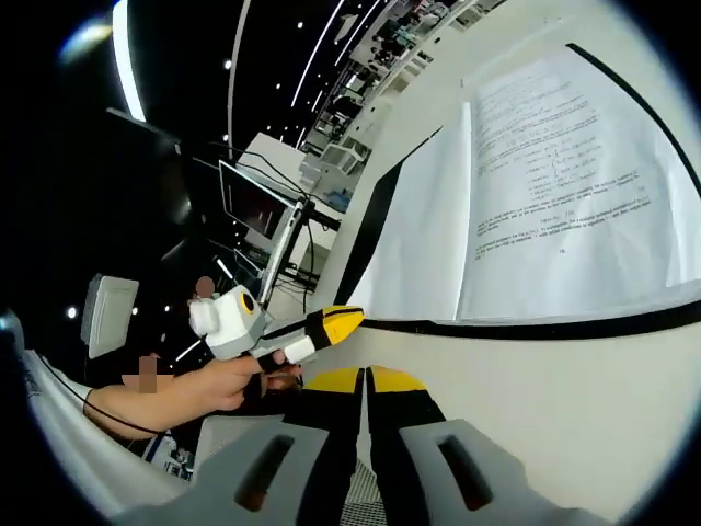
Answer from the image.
Say the depth of point x=418, y=132.
[1] 24 centimeters
[2] 40 centimeters
2
How much farther away does point x=395, y=95 sit than point x=227, y=349?
[1] 315 centimeters
[2] 514 centimeters
[3] 118 centimeters
[4] 193 centimeters
4
Along the viewing direction, how far away is point x=443, y=309?
[1] 16 centimeters
[2] 29 centimeters
[3] 51 centimeters
1
distance from camera to point x=358, y=127?
[1] 515 centimeters
[2] 248 centimeters
2
distance camera point x=378, y=96
[1] 204 centimeters
[2] 354 centimeters
1
Can you estimate how far point x=443, y=309 is from point x=227, y=349?
[1] 6 centimeters
[2] 22 centimeters
[3] 42 centimeters
[4] 12 centimeters
2
At what distance from the camera does point x=398, y=207 appear?
[1] 15 centimeters
[2] 71 centimeters
[3] 33 centimeters
3
Find the distance between point x=398, y=207 and point x=395, y=95.
[1] 502 centimeters
[2] 267 centimeters
2
